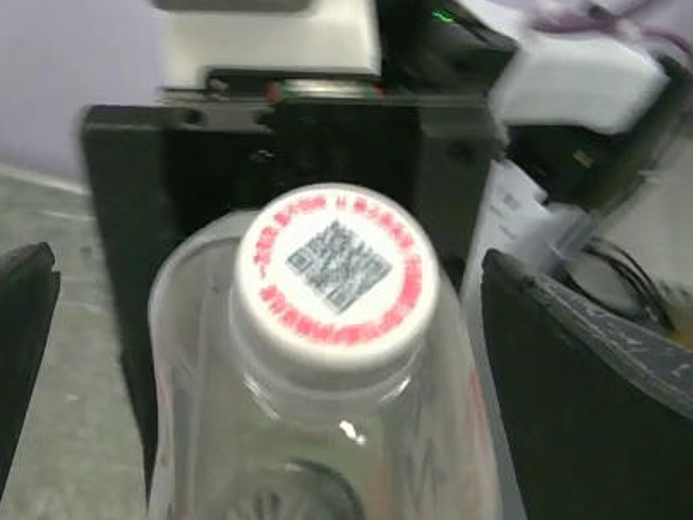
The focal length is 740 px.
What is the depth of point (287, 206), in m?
0.106
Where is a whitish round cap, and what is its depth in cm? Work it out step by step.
Location: (337, 275)
Endpoints: (236, 275), (440, 283)
Span in pixels = √((440 - 236)² + (283 - 275)²) = 204 px
Physical span ≈ 2.8 cm
Depth = focal length × physical span / span in pixels = 740 × 2.8 / 204 = 10.2 cm
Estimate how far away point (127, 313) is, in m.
0.205
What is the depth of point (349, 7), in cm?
20.0
